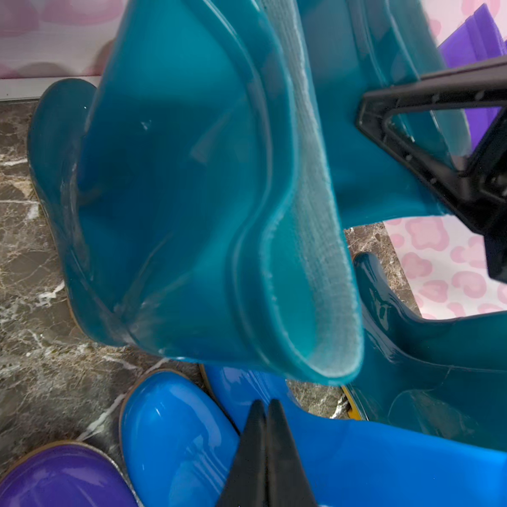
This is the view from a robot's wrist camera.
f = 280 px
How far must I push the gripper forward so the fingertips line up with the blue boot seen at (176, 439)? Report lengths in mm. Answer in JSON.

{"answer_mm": 95}

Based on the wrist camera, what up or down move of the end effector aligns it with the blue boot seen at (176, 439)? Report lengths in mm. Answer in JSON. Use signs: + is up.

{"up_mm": -168}

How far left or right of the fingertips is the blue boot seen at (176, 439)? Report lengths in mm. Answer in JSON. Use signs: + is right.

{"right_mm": -80}

